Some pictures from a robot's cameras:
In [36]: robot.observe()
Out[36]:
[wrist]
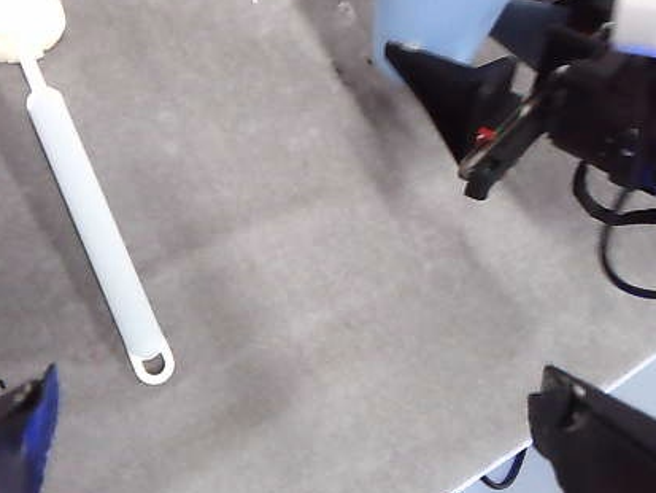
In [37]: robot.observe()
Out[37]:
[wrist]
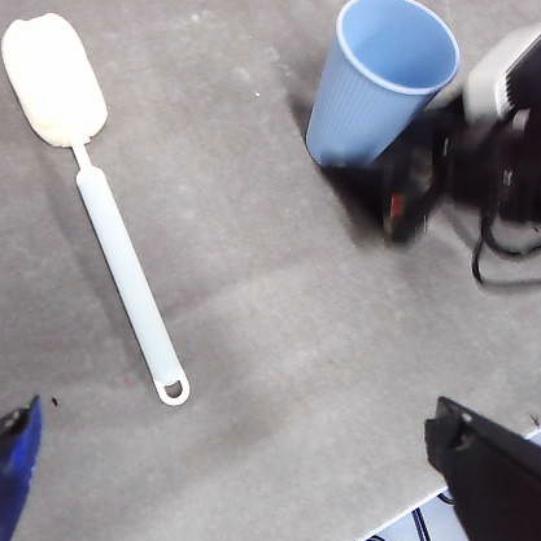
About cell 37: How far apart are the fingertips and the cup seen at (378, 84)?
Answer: ~11.6 in
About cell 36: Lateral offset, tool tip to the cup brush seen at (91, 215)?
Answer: 4.1 in left
